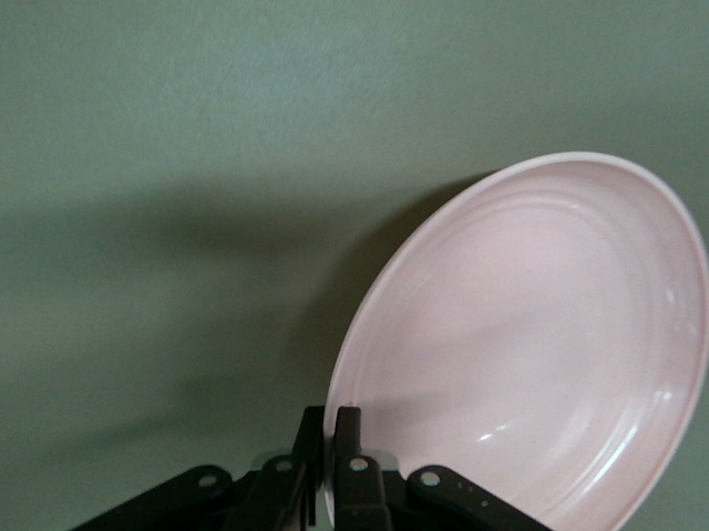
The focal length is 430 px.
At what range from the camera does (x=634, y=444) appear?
198mm

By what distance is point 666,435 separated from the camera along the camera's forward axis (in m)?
0.20

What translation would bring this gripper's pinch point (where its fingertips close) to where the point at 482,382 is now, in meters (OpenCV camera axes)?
(0.061, -0.016, 0.012)

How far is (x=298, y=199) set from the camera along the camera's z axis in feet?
0.51

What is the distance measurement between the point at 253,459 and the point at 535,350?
0.13 metres

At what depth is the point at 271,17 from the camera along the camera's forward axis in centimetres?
13.8

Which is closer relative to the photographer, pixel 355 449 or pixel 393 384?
pixel 355 449

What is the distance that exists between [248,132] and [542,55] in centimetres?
11.2

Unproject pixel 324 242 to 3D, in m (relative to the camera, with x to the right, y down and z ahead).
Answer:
(-0.013, -0.010, 0.162)

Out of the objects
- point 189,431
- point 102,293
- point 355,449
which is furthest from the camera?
point 189,431

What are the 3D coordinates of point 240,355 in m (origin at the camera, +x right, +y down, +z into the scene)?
(-0.046, 0.033, 0.167)

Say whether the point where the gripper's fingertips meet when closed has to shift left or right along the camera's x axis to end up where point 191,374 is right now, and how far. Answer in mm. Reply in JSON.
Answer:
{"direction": "left", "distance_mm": 54}

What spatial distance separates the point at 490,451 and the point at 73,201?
0.619ft

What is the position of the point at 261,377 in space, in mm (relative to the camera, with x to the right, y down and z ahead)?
(-38, 43, 171)

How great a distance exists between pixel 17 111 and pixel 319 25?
0.10 m

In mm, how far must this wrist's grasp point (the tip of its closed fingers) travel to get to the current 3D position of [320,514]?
53

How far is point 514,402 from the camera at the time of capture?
0.602 feet

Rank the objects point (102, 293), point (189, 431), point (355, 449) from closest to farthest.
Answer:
point (355, 449) < point (102, 293) < point (189, 431)

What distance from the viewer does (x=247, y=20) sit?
0.14 metres

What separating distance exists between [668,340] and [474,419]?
0.310 ft

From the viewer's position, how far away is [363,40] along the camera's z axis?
0.14 m

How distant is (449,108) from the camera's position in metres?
0.16

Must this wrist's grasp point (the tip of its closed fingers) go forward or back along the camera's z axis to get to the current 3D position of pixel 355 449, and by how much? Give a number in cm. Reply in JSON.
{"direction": "back", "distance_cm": 3.5}

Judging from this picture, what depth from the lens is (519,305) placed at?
0.17m

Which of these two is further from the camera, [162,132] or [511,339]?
[511,339]

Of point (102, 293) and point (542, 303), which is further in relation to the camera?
point (542, 303)

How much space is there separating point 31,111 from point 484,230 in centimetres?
15.2
